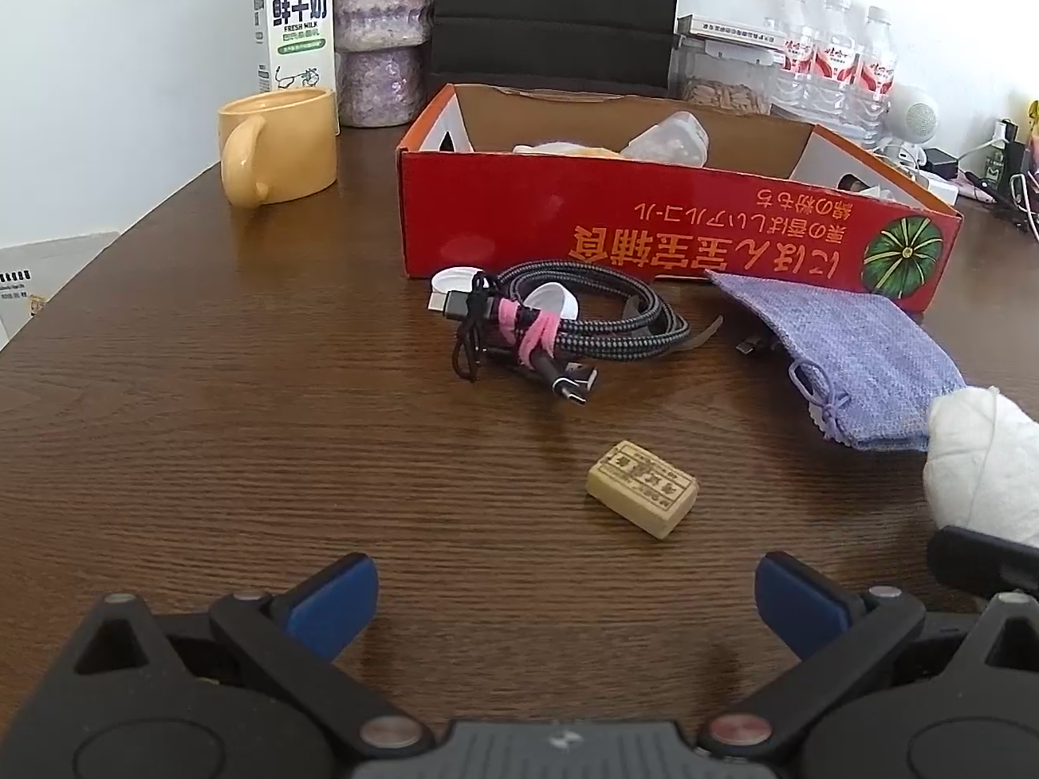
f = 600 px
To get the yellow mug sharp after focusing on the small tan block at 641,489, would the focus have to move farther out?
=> yes
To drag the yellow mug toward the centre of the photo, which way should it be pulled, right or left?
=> right
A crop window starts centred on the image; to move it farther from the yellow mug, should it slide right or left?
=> right
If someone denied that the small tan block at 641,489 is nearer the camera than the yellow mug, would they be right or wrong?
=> wrong
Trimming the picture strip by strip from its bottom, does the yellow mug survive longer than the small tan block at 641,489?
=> yes
